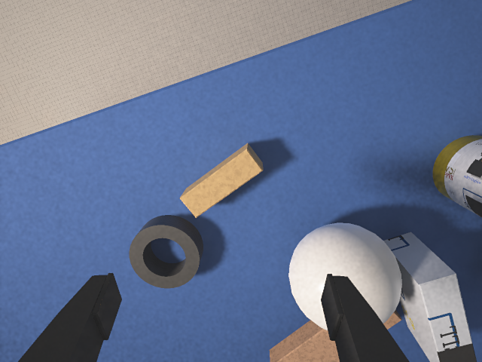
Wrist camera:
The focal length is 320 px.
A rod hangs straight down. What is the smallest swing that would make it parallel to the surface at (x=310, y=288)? 40°
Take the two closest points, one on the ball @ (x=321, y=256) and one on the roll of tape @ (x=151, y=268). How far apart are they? 6.6 centimetres
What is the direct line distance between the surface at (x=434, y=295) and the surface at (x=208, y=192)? 15.3 centimetres
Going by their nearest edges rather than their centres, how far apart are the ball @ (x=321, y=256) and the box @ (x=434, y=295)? 0.4 centimetres
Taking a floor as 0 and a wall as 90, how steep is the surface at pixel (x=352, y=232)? 82°
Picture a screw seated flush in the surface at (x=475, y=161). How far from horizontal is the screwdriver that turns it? 0°
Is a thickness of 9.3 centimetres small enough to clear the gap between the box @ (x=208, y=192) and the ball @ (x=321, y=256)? no
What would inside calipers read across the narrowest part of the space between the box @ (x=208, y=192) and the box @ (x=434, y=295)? 11.1 centimetres
